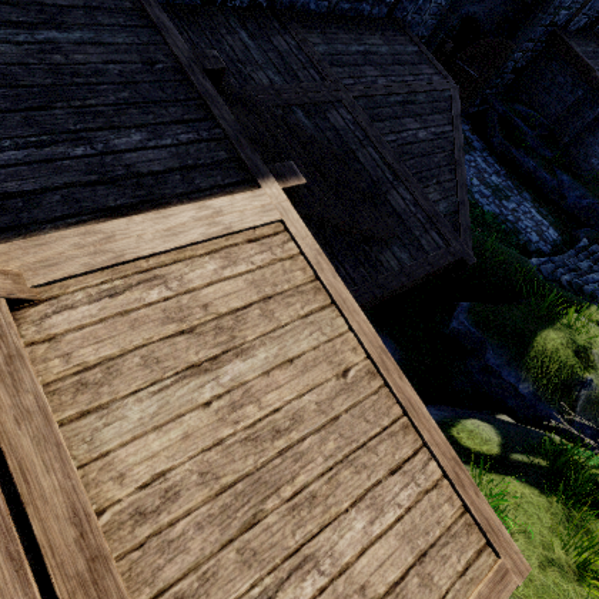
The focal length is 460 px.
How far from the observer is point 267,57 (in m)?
8.04

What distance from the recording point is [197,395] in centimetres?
264

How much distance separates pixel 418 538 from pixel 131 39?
172 inches

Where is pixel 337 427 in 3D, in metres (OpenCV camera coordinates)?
(0.24, 0.79, 2.87)

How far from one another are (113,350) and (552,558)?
5.15 meters

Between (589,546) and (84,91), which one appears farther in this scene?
(589,546)

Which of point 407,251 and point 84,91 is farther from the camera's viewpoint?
point 407,251

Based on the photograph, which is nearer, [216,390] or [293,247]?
[216,390]

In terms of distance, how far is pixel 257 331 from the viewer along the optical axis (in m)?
2.98

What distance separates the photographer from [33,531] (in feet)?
6.52

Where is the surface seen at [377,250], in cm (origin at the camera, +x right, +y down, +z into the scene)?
(117, -74, 675)

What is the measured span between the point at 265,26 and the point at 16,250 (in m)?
7.76

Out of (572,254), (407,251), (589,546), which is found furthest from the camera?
(572,254)

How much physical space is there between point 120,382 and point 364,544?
162 cm

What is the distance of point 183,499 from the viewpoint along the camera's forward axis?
2.36m

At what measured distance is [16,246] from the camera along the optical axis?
2614mm

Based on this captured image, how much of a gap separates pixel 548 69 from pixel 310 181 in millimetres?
17293

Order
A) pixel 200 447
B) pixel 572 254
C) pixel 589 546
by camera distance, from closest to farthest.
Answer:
pixel 200 447 → pixel 589 546 → pixel 572 254

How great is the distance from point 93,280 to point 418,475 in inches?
91.9

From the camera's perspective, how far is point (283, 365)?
294cm

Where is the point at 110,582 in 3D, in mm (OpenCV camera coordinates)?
(-791, 1185, 1999)

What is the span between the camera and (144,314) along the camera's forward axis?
9.01 ft

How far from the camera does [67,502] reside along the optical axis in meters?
2.07
